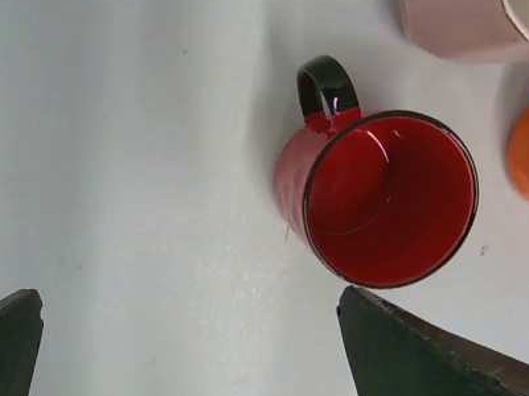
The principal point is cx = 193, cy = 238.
> I'm trying to figure out where the red mug is compared to the tips of the gripper fingers. Can you give me x, y, z in centimeters? The axes follow the camera: x right, y down, z forward.
(11.7, -4.8, 17.6)
> Report the 3D vector pointing from the gripper's fingertips to the black handle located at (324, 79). Axes: x right, y down, z forward. Units: centimeters.
(6.3, -9.2, 9.4)
